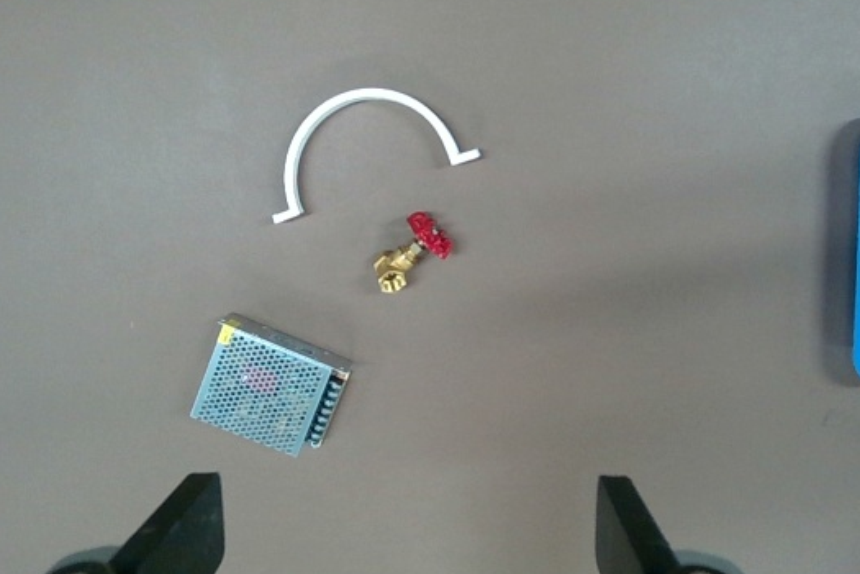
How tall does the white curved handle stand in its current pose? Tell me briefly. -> Its top is 2.1 cm up.
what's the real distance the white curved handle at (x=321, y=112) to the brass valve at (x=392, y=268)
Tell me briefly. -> 15.6 cm
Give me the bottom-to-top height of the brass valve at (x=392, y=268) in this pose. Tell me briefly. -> It's 4.4 cm tall.
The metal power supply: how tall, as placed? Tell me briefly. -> It stands 3.6 cm high.
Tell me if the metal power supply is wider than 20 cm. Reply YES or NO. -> NO
